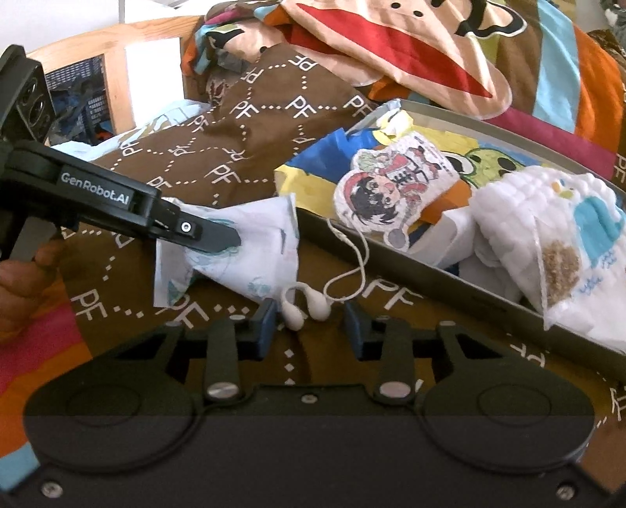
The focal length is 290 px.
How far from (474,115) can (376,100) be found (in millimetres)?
152

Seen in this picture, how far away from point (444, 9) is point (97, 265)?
554mm

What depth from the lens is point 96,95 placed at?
1673mm

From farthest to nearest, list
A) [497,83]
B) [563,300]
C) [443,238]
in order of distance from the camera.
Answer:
1. [497,83]
2. [443,238]
3. [563,300]

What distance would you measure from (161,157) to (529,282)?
39.4 centimetres

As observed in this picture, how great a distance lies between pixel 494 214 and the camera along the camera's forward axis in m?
0.161

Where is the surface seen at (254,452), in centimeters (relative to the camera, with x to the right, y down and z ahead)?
(-1.0, 3.5, 4.1)

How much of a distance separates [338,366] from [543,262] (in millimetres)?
130

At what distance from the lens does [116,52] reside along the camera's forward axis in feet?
1.391

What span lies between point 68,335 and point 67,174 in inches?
4.76

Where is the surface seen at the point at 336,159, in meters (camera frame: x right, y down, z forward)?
(0.024, -0.086, 0.279)

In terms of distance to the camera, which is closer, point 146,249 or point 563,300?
point 563,300

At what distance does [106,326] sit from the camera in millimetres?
159

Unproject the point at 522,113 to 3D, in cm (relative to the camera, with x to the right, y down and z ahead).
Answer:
(28.0, -17.9, 29.1)

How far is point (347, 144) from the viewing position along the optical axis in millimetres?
294

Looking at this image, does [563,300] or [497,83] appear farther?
[497,83]

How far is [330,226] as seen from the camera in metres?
0.200

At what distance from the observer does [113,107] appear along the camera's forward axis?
49.9cm

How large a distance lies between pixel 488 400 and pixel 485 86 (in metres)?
0.412

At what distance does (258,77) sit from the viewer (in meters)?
0.404

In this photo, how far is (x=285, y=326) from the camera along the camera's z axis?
16.1 cm

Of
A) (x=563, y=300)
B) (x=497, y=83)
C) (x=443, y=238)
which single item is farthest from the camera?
(x=497, y=83)

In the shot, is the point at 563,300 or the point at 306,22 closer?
the point at 563,300
